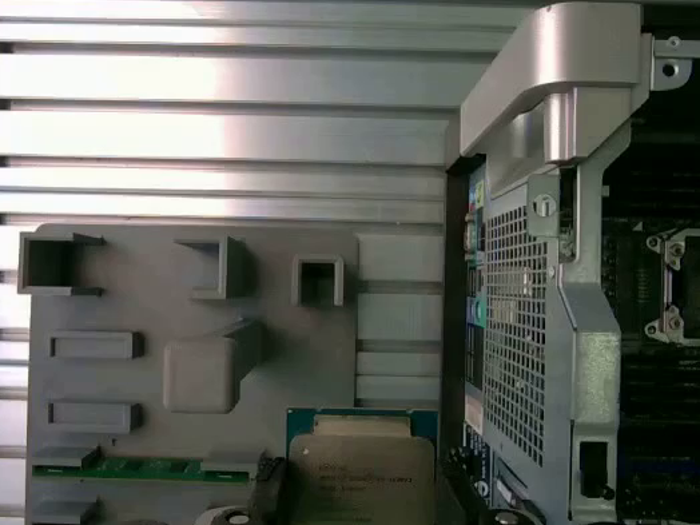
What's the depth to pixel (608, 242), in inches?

13.5 in.

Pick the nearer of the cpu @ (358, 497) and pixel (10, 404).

The cpu @ (358, 497).

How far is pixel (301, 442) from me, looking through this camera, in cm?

15.3 cm.

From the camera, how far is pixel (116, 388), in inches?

13.5 in.

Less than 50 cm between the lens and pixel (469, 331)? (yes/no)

Yes.

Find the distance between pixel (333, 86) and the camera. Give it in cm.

36.1 cm.

